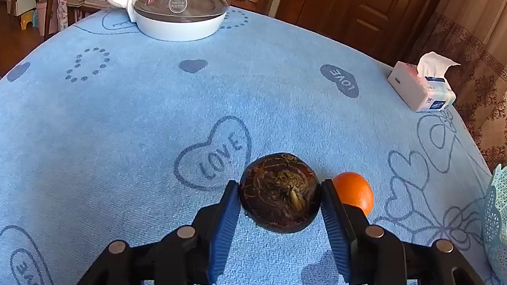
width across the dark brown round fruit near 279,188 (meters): 0.04
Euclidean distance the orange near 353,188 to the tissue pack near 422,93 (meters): 0.27
